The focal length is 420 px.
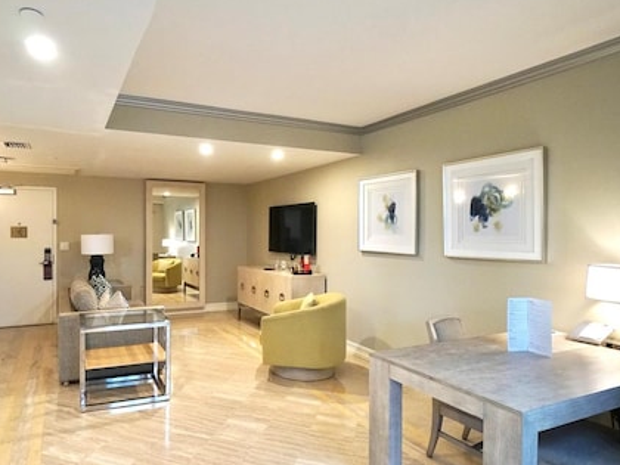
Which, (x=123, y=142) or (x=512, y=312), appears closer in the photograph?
(x=512, y=312)

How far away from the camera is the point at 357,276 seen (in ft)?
15.8

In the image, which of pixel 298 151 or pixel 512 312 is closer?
pixel 512 312

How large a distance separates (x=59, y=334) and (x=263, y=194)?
4.02 meters

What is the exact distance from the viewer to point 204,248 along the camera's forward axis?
22.7ft

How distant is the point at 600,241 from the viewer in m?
2.92

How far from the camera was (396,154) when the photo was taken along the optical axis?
4.32 m

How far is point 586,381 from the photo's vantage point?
204cm

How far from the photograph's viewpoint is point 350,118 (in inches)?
169

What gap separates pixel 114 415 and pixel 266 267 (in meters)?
3.57

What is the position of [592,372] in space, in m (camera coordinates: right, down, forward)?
(1.28, 0.65, 2.18)

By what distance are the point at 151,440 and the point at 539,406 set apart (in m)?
2.22

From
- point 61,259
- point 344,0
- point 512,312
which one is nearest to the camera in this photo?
point 344,0

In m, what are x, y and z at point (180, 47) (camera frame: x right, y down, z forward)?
(-0.79, -1.11, 2.46)

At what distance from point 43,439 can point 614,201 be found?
12.8 feet

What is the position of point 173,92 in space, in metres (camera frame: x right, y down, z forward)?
(-1.11, -1.13, 3.28)

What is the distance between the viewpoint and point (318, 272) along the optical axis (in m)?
5.41

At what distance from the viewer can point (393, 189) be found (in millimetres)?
4333

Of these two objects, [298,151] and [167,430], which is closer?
[167,430]

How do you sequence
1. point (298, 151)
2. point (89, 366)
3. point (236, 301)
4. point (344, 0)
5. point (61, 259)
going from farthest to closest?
point (236, 301), point (61, 259), point (298, 151), point (89, 366), point (344, 0)

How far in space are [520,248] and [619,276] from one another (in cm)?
77

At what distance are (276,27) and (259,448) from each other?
8.30ft

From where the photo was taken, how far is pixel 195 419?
2982 millimetres
